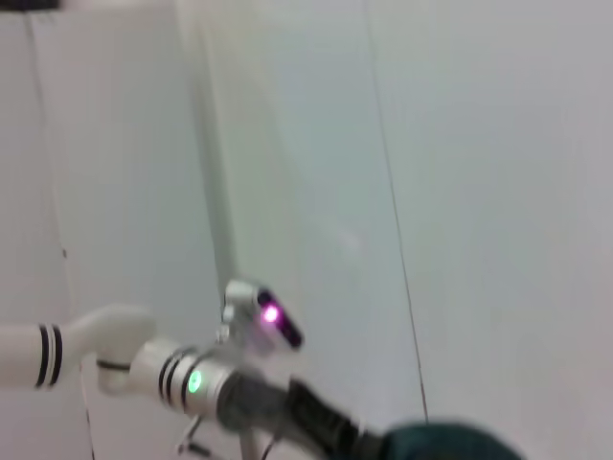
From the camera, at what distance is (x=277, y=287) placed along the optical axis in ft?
3.772

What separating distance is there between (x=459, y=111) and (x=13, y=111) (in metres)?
1.116

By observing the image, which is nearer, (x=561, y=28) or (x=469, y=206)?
(x=561, y=28)

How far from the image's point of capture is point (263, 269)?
119.5 cm

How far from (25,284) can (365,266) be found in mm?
879

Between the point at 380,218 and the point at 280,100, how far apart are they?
340 millimetres

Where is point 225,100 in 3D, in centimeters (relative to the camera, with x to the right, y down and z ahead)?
(-18.7, -28.3, 124.4)

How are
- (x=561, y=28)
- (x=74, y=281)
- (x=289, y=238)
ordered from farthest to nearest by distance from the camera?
(x=74, y=281) → (x=289, y=238) → (x=561, y=28)

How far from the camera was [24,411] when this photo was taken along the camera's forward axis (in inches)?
52.93

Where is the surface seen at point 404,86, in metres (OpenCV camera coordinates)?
(0.116, -0.183, 0.731)

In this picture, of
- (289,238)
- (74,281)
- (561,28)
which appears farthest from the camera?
(74,281)

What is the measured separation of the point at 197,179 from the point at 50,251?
374mm

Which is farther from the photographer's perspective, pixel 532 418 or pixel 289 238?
pixel 289 238

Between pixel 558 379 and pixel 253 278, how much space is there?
755mm

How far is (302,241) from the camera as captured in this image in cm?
102.9

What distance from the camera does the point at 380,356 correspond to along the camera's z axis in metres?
0.858

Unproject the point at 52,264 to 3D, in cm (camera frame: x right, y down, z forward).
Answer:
(-60.2, 7.6, 135.1)

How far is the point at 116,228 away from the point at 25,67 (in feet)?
1.408

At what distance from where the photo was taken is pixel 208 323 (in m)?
1.377

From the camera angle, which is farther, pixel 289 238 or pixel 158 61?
pixel 158 61

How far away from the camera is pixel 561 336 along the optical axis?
58.5 cm

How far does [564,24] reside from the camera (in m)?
0.530

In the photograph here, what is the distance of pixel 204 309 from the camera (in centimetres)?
137.9
